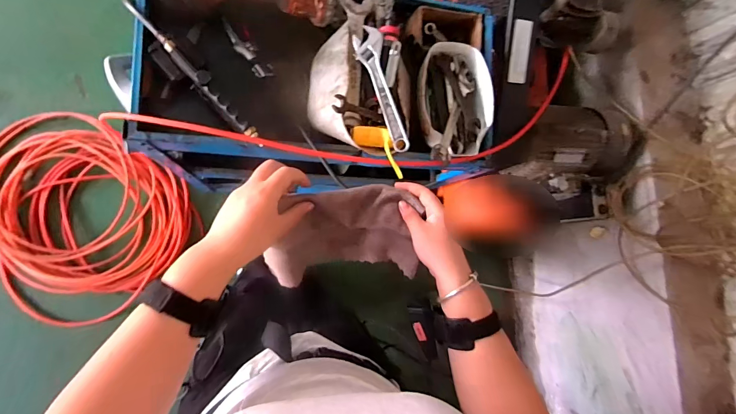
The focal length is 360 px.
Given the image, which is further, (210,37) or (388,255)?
(210,37)

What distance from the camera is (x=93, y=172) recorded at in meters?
1.225

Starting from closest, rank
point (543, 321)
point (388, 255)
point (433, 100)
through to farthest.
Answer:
1. point (388, 255)
2. point (433, 100)
3. point (543, 321)

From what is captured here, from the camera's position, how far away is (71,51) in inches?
48.29

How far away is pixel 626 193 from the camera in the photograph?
3.379 ft

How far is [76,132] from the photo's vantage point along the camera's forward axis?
118.9 cm

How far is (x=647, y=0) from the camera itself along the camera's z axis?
104.2cm

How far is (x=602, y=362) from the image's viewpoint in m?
1.143

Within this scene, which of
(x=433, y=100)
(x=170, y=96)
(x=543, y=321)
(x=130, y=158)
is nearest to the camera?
(x=170, y=96)

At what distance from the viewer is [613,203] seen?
100.8 cm

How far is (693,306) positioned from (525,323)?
24.04 inches

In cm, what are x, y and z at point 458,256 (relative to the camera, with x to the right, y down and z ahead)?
(10.6, 5.8, 42.2)

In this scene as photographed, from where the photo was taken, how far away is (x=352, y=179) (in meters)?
0.999

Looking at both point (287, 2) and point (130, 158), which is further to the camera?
point (130, 158)

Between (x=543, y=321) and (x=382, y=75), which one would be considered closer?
(x=382, y=75)

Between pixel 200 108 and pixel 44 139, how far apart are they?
2.952 ft

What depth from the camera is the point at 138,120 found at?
1.979 feet

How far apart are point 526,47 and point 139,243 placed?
131.0cm

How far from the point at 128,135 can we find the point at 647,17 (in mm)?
1371

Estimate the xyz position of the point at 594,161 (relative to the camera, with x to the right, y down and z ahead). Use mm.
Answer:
(600, -120, 953)

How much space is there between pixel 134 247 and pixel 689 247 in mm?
1640

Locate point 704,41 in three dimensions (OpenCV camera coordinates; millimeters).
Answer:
(979, -481, 1047)

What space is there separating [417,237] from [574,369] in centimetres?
116.1
